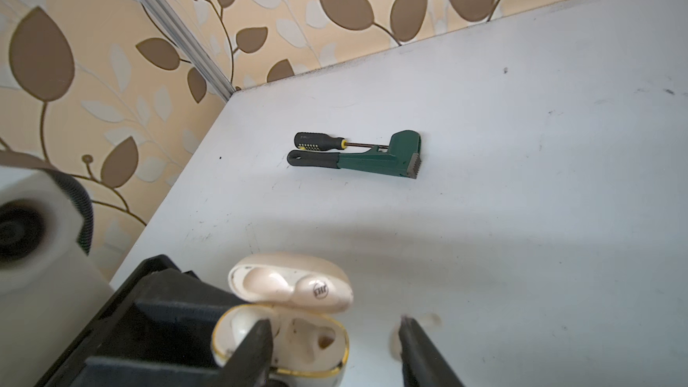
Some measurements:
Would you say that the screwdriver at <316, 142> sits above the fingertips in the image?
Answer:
Yes.
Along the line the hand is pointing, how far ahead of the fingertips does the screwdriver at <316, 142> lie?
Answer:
34.7 centimetres.
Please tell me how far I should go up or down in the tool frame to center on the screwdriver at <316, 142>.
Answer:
4.4 centimetres down.
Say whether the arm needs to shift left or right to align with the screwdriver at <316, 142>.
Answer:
Left.
